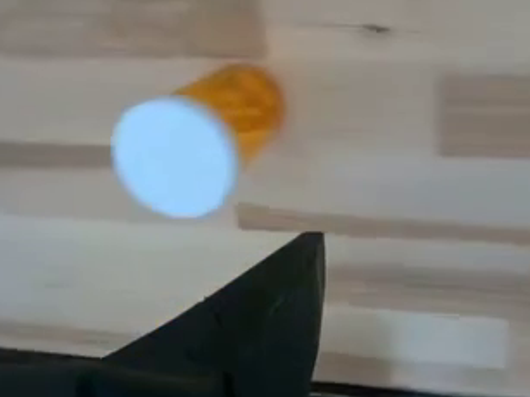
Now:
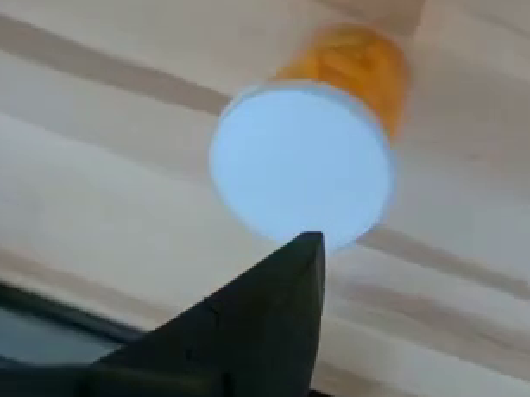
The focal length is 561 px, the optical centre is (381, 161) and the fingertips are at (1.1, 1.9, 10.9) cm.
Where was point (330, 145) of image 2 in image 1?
[181, 134]
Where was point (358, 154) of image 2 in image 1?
[202, 138]
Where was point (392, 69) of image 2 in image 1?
[262, 85]
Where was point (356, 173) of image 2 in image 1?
[204, 148]
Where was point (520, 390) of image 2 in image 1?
[489, 328]
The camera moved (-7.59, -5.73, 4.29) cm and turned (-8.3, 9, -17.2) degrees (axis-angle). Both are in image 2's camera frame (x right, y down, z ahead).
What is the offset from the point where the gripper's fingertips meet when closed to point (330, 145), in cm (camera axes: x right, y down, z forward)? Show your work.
Match in image 1: (181, 134)
Lens distortion: small
With the camera's turn undone = (181, 134) rotated by (8.3, -9, 17.2) degrees = (101, -31)
Parallax in x = 101 - 330 = -229 px
Pixels from centre = 101 - 381 = -280 px
Depth = (focal length × move right - pixels from centre × move ahead) / parallax = (561 × (-7.59) - (-280) × 4.29) / (-229) = (-4257.99 - (-1201.2)) / (-229) = -3056.79 / (-229) = 13.3 cm
Right of the camera = (x - centre x) × depth / focal length = (330 - 381) × 13.3 / 561 = -1.2 cm
Down from the camera = (y - centre y) × depth / focal length = (145 - 161) × 13.3 / 561 = -0.4 cm
Offset = (right, down, depth) - fingertips = (-1.2, -0.4, 13.3) - (1.1, 1.9, 10.9) = (-2.3, -2.3, 2.4) cm
Between the fingers? no
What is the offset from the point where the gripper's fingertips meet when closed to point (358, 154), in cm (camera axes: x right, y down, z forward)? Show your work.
Match in image 1: (202, 138)
Lens distortion: small
With the camera's turn undone = (202, 138) rotated by (8.3, -9, 17.2) degrees = (124, -19)
Parallax in x = 124 - 358 = -234 px
Pixels from centre = 124 - 381 = -257 px
Depth = (focal length × move right - pixels from centre × move ahead) / parallax = (561 × (-7.59) - (-257) × 4.29) / (-234) = (-4257.99 - (-1102.53)) / (-234) = -3155.46 / (-234) = 13.5 cm
Right of the camera = (x - centre x) × depth / focal length = (358 - 381) × 13.5 / 561 = -0.6 cm
Down from the camera = (y - centre y) × depth / focal length = (154 - 161) × 13.5 / 561 = -0.2 cm
Offset = (right, down, depth) - fingertips = (-0.6, -0.2, 13.5) - (1.1, 1.9, 10.9) = (-1.7, -2.1, 2.6) cm
Between the fingers? no
